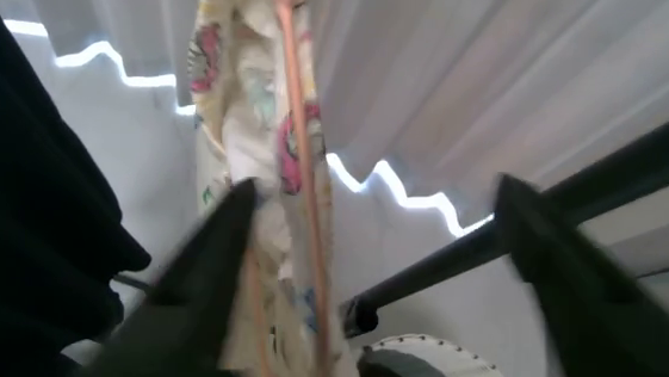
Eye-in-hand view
Prompt: Which is at less depth: pixel [137, 257] or pixel [142, 233]?
Response: Pixel [137, 257].

Prompt: Which is at less depth: pixel [4, 55] or pixel [544, 174]?
Response: Pixel [4, 55].

Prompt: What's the distance to pixel [116, 81] from the camera position?
Response: Approx. 1.108 meters.

Prompt: How far would I have to move to get from pixel [525, 368] to pixel [544, 174] in a straight line?
Response: Approx. 0.710 meters.

Prompt: For the log: distance between pixel [137, 257] and pixel [4, 55]?
Response: Approx. 0.407 meters.

Prompt: Pixel [407, 307] is how far from the camera?
Response: Approx. 1.166 meters.

Prompt: What's the depth to pixel [525, 368]?
Response: Approx. 1.172 meters.

